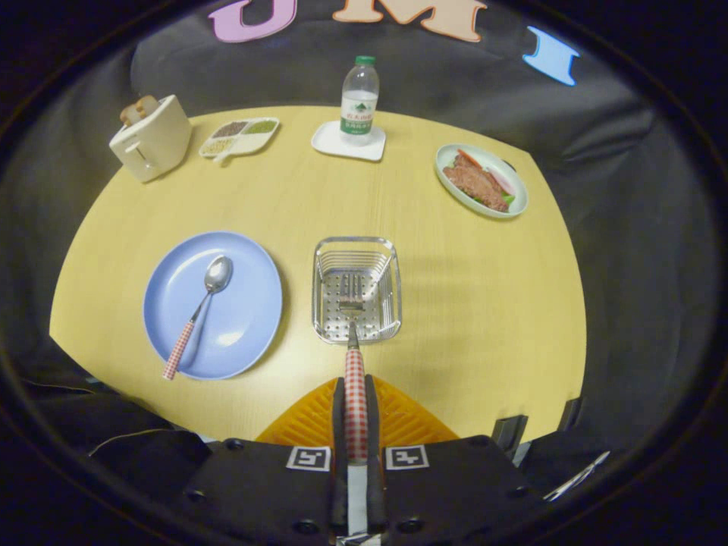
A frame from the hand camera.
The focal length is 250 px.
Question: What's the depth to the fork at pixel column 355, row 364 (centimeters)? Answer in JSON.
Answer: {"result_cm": 14.5}

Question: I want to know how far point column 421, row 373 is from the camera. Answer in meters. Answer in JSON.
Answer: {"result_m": 0.278}

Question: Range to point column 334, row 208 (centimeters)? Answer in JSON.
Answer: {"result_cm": 36.7}

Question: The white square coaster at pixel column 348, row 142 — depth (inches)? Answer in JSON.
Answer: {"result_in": 16.3}

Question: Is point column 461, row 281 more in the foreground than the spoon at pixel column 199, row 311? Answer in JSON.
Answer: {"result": false}

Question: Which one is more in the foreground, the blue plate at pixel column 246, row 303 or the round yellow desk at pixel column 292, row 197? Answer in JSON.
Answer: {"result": "blue plate"}

